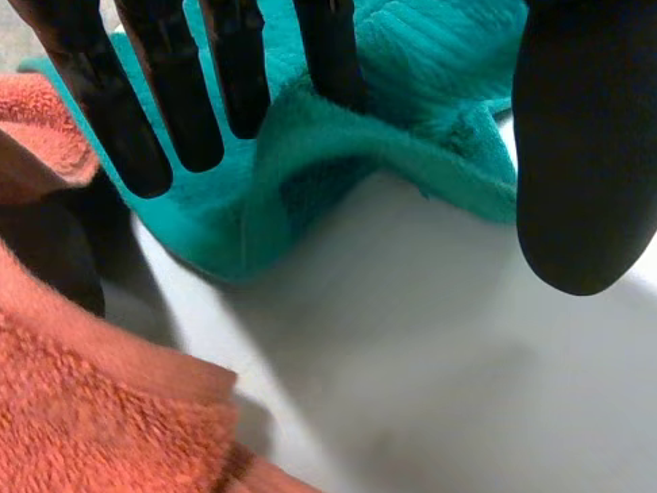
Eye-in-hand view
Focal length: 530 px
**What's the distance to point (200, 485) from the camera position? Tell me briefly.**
It's 11.3 centimeters away.

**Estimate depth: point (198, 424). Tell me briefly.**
The camera is 11.1 centimeters from point (198, 424).

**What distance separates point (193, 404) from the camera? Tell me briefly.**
Approximately 11.1 centimeters.

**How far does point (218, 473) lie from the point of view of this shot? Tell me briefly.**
About 11.6 centimeters.

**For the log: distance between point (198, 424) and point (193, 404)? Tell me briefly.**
About 0.5 centimeters apart.

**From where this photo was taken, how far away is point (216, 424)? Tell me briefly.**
Somewhere near 11.4 centimeters.

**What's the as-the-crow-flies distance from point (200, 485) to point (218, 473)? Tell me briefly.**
0.5 centimeters

